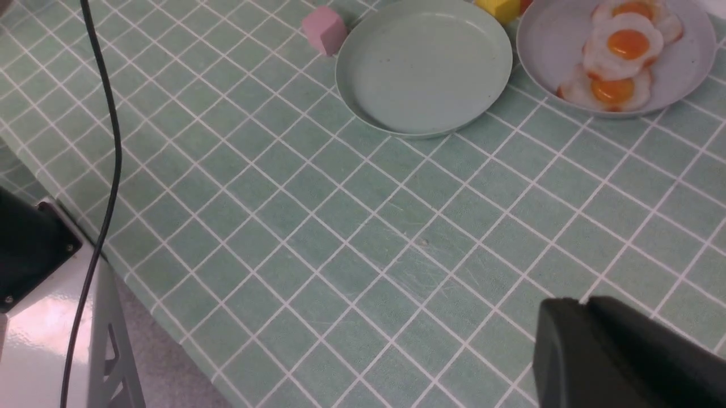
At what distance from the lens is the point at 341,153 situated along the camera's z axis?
0.541 m

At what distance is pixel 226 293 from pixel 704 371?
1.491 ft

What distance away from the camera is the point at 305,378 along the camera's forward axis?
0.441 meters

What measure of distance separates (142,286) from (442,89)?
0.366 m

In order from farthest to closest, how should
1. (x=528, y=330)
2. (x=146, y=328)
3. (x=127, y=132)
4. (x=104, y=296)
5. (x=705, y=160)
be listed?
(x=146, y=328), (x=127, y=132), (x=104, y=296), (x=705, y=160), (x=528, y=330)

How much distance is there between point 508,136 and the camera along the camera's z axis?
0.517 m

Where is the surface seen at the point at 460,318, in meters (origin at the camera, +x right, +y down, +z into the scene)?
(0.075, 0.091, 0.443)

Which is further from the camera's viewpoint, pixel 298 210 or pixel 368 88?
pixel 368 88

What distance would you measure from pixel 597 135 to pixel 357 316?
0.950ft

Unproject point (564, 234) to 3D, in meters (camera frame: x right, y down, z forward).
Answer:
(0.171, 0.019, 0.462)

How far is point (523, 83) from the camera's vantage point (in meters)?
0.543

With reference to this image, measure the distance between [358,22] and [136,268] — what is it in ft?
1.223

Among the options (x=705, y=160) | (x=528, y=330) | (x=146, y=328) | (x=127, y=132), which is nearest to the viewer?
(x=528, y=330)

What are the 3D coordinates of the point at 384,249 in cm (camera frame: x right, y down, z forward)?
(1.0, 3.4, 48.4)

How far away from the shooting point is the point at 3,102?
0.661 m

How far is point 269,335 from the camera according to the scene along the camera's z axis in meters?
0.464

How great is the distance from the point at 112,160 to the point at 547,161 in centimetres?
47.3

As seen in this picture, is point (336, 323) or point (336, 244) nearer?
point (336, 323)

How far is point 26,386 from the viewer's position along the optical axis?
48.6 cm

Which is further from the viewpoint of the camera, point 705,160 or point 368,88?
point 368,88

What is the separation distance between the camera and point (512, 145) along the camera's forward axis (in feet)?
1.680

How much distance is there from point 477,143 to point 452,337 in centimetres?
19.8

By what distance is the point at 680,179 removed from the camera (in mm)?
468
